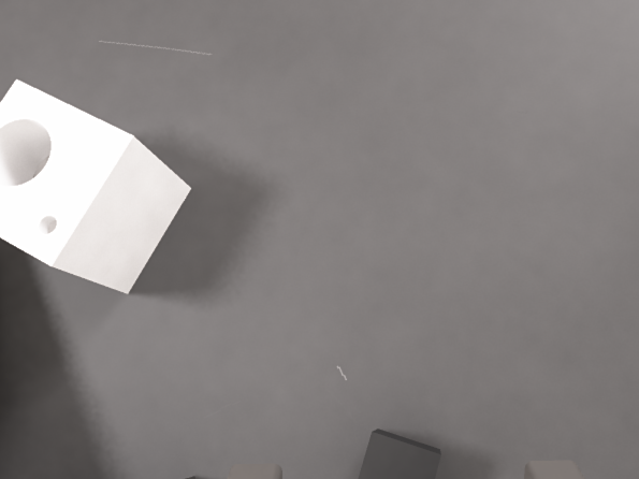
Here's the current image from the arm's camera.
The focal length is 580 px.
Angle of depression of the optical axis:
71°
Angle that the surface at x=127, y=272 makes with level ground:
90°
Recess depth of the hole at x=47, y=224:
0.6 cm
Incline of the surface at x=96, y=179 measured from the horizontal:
1°
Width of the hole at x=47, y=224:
0.9 cm
